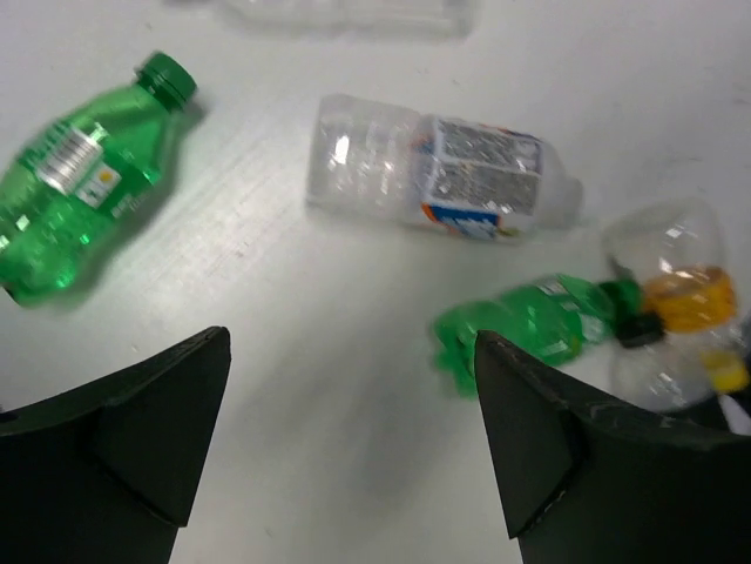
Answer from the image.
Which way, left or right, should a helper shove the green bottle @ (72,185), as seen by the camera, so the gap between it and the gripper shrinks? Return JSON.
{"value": "right"}
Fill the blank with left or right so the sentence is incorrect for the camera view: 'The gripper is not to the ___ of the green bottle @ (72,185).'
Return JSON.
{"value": "right"}
